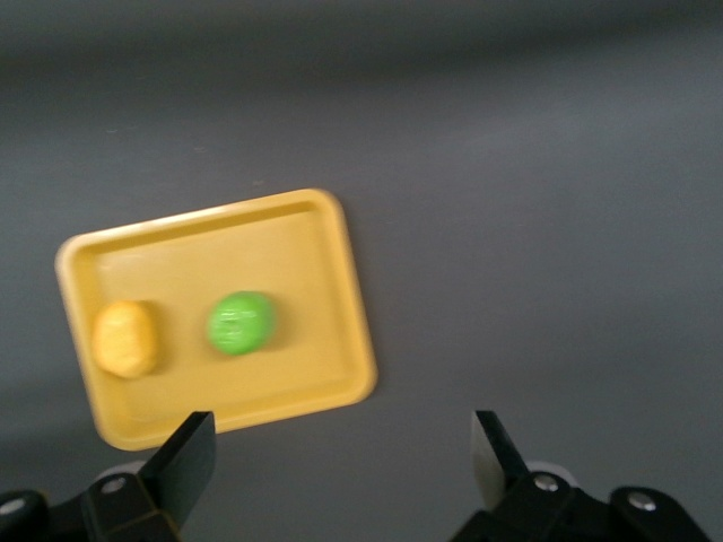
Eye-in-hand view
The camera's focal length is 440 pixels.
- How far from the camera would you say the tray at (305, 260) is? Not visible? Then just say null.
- 537mm
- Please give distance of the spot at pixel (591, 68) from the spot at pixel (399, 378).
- 463mm
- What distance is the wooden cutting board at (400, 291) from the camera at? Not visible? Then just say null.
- null
